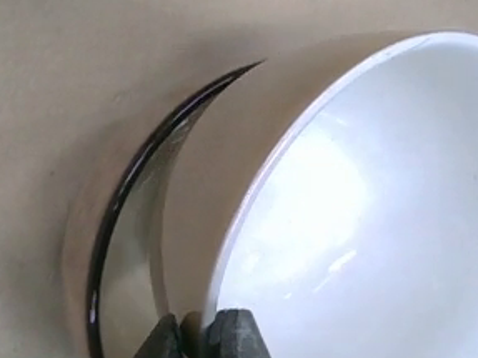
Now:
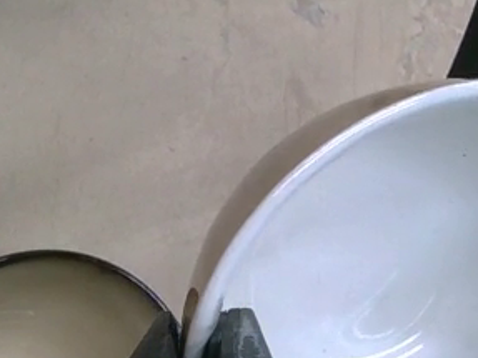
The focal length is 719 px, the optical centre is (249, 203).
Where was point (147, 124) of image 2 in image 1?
out of view
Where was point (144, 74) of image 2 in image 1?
out of view
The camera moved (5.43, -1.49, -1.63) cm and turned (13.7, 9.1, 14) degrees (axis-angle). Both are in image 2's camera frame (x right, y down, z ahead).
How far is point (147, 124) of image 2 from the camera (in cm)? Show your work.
Match in image 1: out of view, so can't triangulate
Depth by eye ≈ 35.5 cm
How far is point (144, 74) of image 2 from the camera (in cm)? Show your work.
Match in image 1: out of view, so can't triangulate
Depth by eye ≈ 35.8 cm
